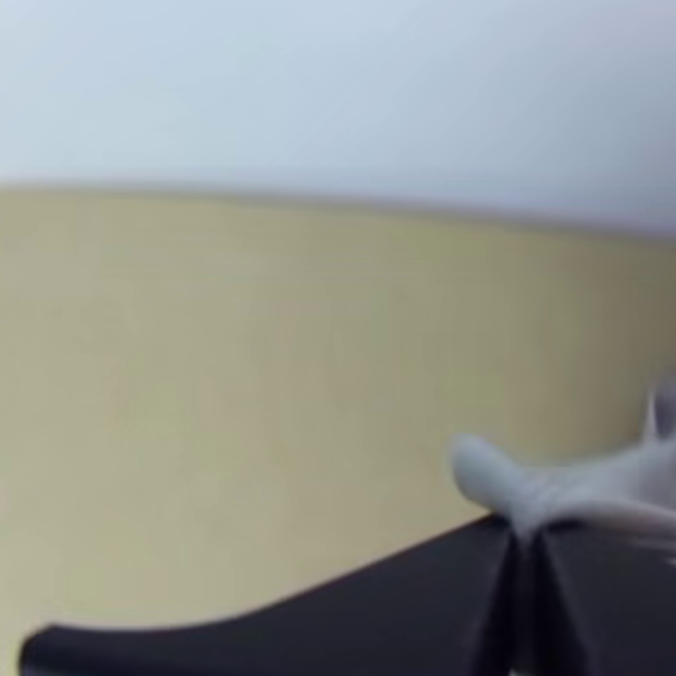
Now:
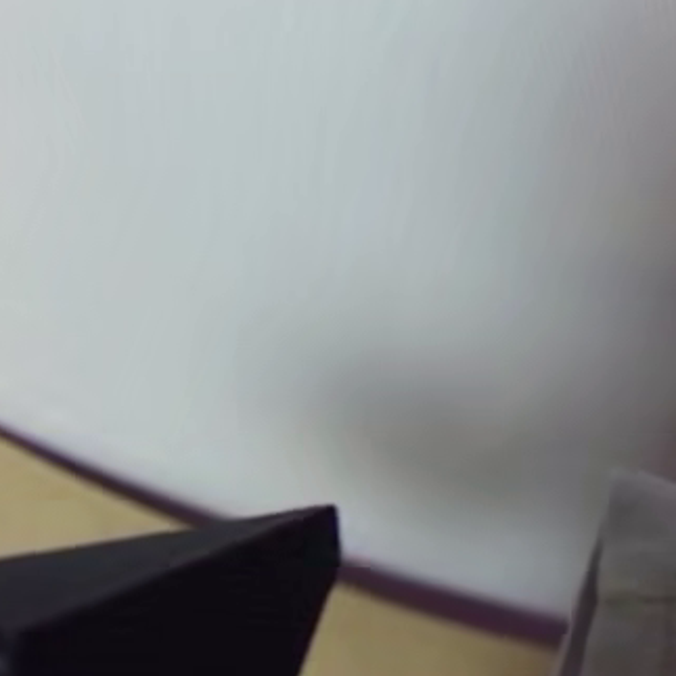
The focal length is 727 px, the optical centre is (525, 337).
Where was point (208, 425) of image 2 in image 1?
[165, 120]
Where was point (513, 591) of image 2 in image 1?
[319, 171]
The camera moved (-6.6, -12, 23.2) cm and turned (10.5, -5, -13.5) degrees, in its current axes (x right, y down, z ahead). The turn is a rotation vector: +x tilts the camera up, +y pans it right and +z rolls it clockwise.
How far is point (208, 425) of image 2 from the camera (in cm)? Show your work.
In image 1: (165, 120)
Lens distortion: too large to triangulate
Depth by eye ≈ 17.3 cm
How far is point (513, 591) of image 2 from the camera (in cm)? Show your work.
In image 1: (319, 171)
Lens distortion: too large to triangulate
Depth by eye ≈ 20.6 cm
